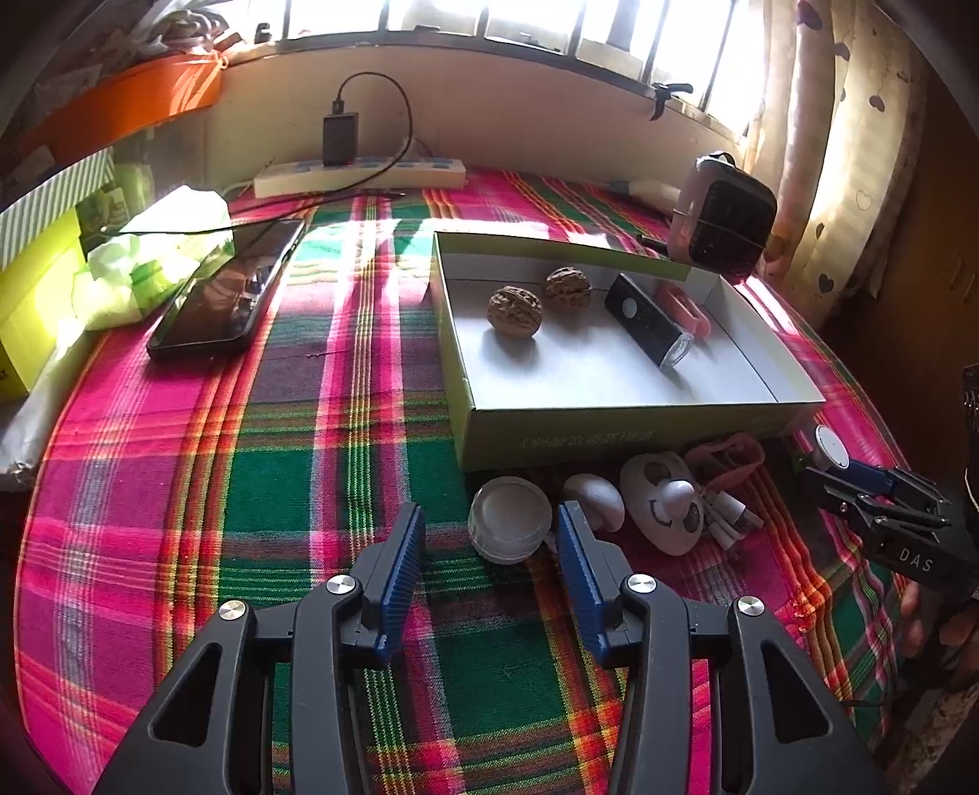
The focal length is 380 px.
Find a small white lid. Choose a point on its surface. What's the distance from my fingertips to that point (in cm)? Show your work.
Where the fingertips would meet: at (488, 513), depth ≈ 13.1 cm
Small white lid: at (511, 514), depth ≈ 12.1 cm
Ahead = object depth - fingertip depth = 12.1 - 13.1 = -1.0 cm
Right of the fingertips ≈ 0.8 cm
Down from the fingertips ≈ -0.2 cm
Total distance = √(ahead² + right² + down²) = √((-1.0)² + 0.8² + (-0.2)²) = 1.3 cm
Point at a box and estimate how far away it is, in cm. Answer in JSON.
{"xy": [576, 390], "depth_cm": 18.7}
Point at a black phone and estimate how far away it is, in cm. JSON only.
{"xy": [212, 315], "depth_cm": 17.9}
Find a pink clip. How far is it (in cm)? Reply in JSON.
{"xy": [674, 302], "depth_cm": 24.7}
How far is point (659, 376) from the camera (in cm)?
20.9
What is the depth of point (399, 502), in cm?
13.5
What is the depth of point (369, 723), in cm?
8.3
